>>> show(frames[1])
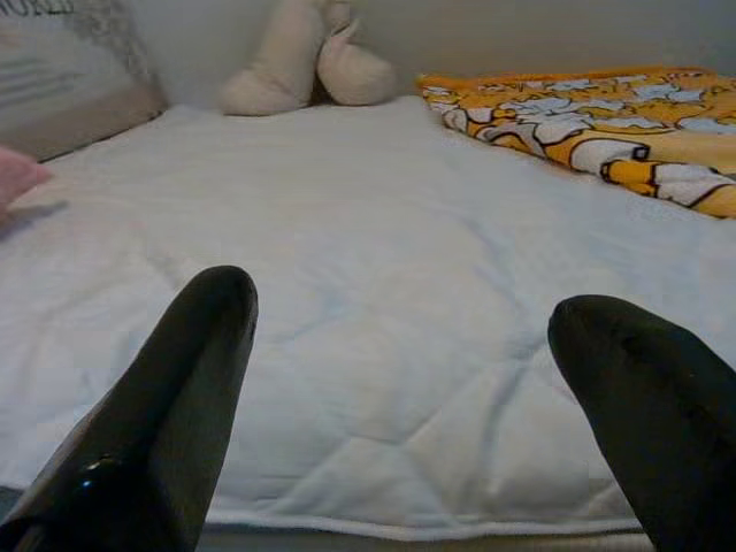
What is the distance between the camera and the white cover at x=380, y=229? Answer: 51.9 cm from the camera.
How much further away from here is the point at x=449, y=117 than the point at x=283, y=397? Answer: 58.7 cm farther.
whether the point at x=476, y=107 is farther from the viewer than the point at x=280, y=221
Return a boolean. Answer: true
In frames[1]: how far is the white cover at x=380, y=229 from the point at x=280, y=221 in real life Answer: 12.6 cm
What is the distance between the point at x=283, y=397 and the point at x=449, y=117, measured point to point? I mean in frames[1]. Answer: They're about 73.3 cm apart.
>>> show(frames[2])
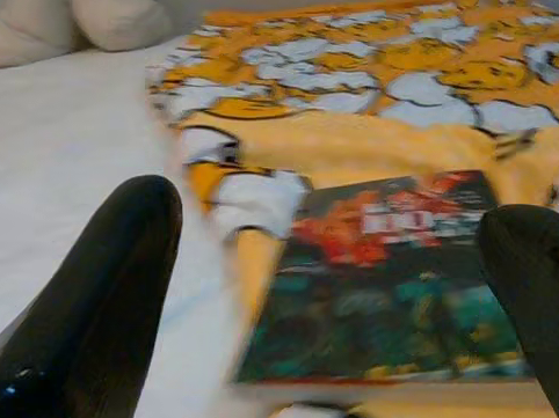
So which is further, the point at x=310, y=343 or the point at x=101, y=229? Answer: The point at x=310, y=343, by depth.
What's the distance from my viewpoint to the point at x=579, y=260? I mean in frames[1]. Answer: Roughly 42.9 cm.
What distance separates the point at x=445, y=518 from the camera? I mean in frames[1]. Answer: 28.3 cm.
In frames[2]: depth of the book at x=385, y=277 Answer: I'd estimate 25.3 cm.
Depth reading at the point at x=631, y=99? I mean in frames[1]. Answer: About 97.6 cm.
